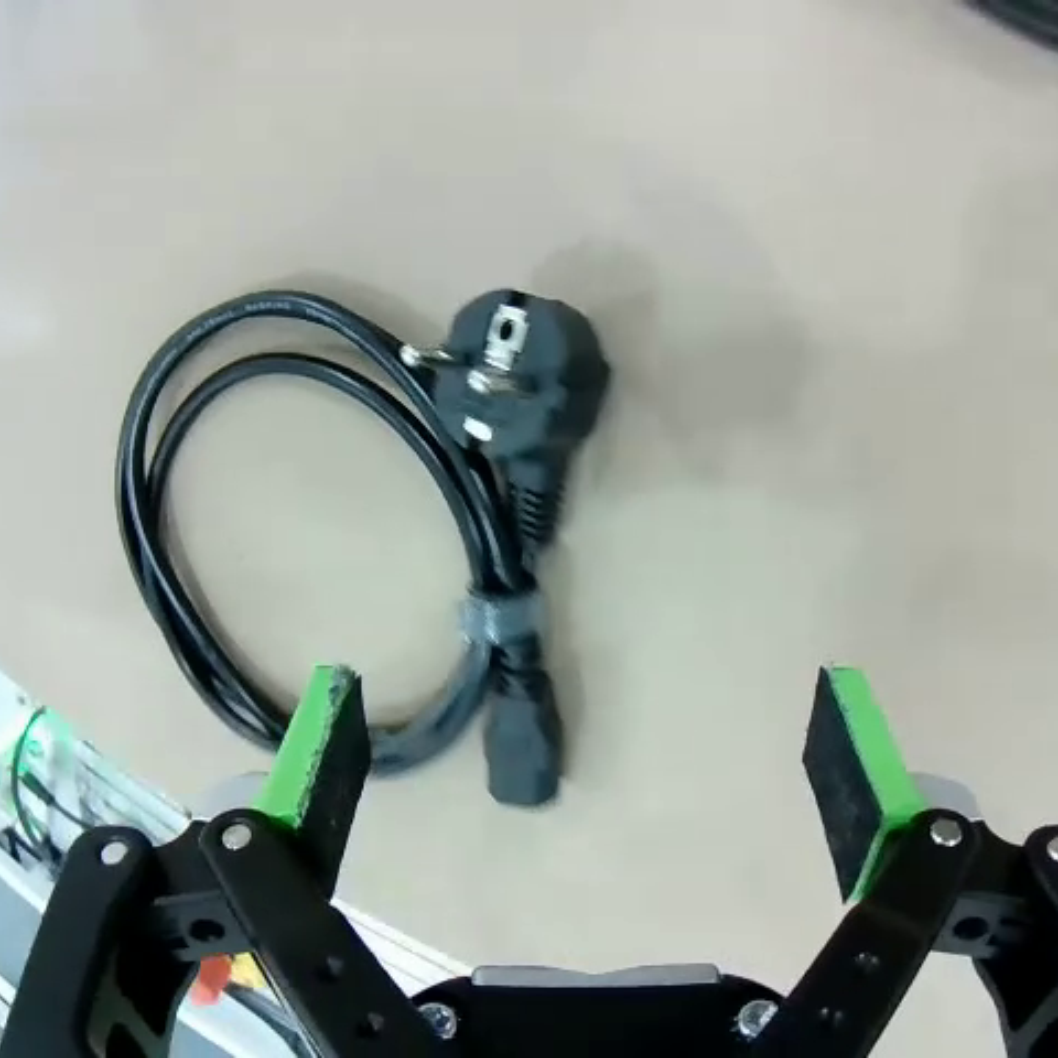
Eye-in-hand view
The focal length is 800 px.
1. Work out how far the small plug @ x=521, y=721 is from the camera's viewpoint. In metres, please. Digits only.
0.215
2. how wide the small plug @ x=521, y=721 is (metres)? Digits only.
0.021
